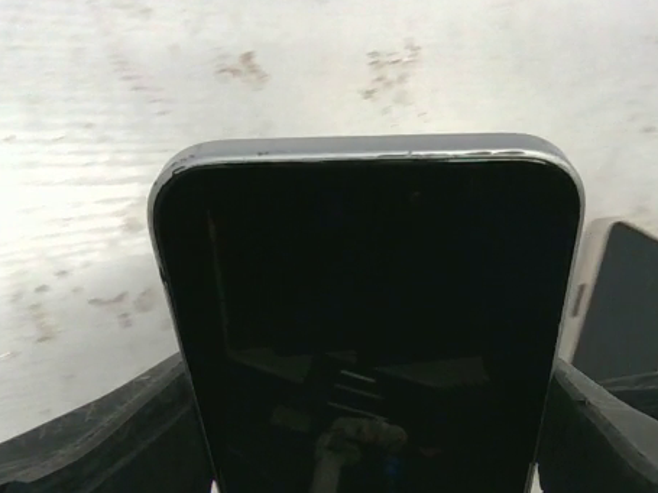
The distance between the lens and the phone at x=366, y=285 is 107 millimeters.
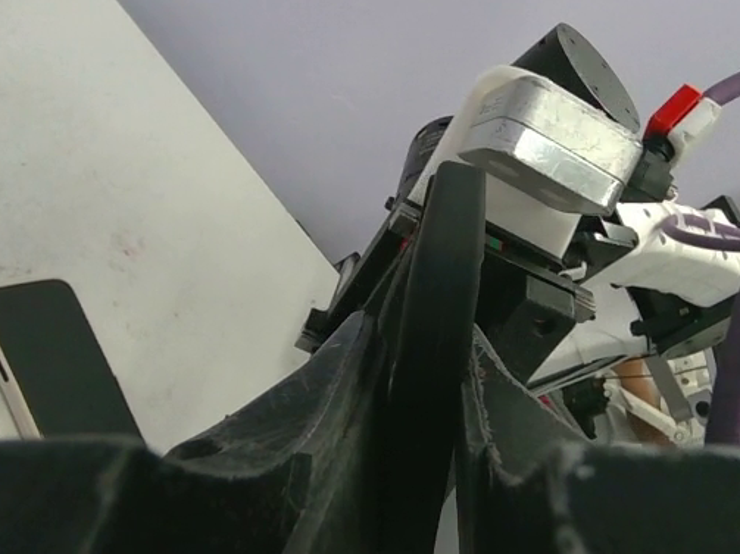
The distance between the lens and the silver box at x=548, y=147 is 169 millimeters.
